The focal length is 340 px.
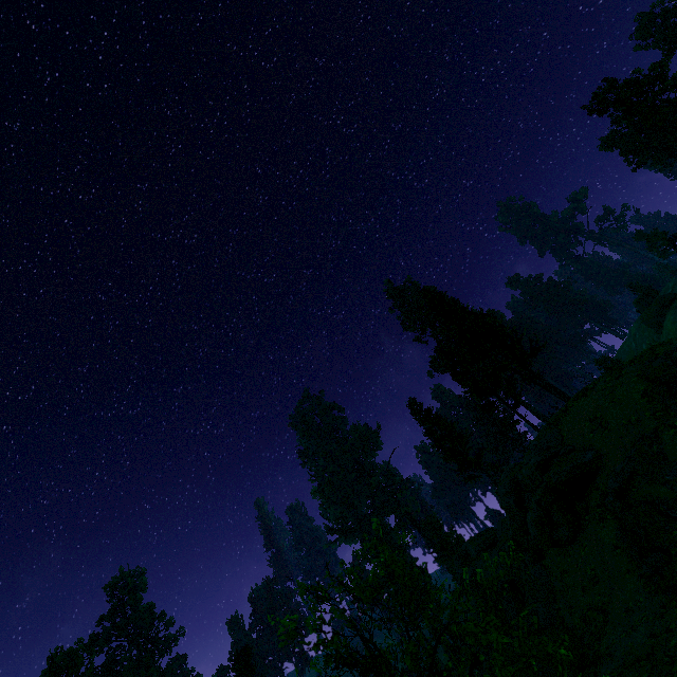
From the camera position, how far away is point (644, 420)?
57.3ft

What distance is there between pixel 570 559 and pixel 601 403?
9.62m

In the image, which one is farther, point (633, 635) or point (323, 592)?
point (633, 635)

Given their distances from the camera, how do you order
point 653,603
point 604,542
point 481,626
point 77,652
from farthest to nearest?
point 77,652 → point 604,542 → point 653,603 → point 481,626

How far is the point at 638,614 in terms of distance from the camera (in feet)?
49.3

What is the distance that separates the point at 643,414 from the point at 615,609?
9644 mm

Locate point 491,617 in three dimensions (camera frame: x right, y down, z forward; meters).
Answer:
(3.68, 6.71, 8.15)

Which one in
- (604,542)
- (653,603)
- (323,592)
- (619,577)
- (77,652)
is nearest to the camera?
(323,592)

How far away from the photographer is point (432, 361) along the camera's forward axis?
2470 inches

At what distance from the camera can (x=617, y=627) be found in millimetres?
15938

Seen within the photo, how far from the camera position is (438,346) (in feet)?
145

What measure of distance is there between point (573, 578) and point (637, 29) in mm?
96276

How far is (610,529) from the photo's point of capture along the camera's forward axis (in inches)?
688

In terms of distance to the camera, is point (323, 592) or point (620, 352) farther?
point (620, 352)

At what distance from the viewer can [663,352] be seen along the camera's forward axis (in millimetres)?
18875

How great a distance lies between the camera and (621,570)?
1658 cm

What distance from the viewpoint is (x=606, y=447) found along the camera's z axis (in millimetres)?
18656

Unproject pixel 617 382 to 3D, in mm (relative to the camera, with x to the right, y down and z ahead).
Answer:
(16752, 2638, 20344)

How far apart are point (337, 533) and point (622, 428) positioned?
74.7 metres

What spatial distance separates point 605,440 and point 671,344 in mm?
6719

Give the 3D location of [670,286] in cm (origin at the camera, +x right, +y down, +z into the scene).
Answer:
(5670, -895, 5788)

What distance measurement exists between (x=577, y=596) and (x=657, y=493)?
9335mm
